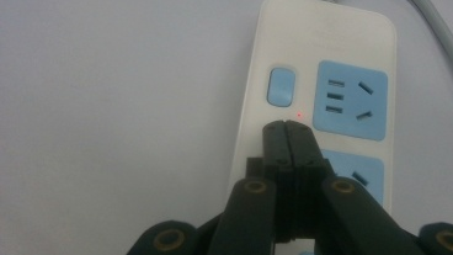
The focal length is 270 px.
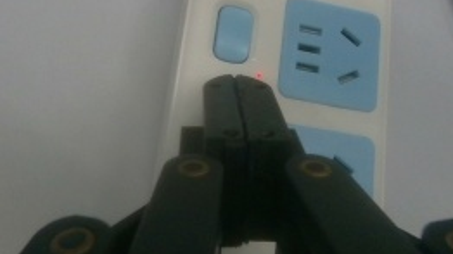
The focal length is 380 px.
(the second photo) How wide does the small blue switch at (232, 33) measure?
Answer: 1.2 centimeters.
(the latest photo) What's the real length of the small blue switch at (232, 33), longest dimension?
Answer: 1.8 centimeters.
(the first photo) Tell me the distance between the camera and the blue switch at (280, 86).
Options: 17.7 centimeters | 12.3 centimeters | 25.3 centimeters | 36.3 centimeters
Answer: 12.3 centimeters
